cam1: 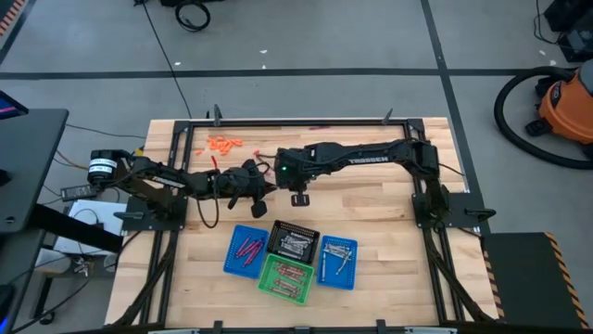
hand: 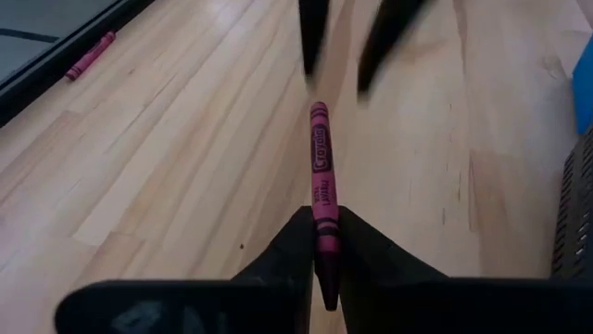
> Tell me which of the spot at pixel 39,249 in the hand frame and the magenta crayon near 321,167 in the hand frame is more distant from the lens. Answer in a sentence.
Of the spot at pixel 39,249 in the hand frame and the magenta crayon near 321,167 in the hand frame, the one farther from the camera is the spot at pixel 39,249 in the hand frame.
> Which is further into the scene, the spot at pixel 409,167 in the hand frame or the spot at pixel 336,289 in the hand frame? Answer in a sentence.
Of the spot at pixel 409,167 in the hand frame and the spot at pixel 336,289 in the hand frame, the one sitting further away is the spot at pixel 409,167 in the hand frame.
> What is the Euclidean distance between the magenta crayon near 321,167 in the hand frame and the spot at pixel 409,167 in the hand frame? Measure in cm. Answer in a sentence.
The distance separating the magenta crayon near 321,167 in the hand frame and the spot at pixel 409,167 in the hand frame is roughly 13.9 cm.
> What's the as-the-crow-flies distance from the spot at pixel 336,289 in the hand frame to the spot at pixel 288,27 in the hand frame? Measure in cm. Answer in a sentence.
The distance of the spot at pixel 336,289 in the hand frame from the spot at pixel 288,27 in the hand frame is about 33.3 cm.
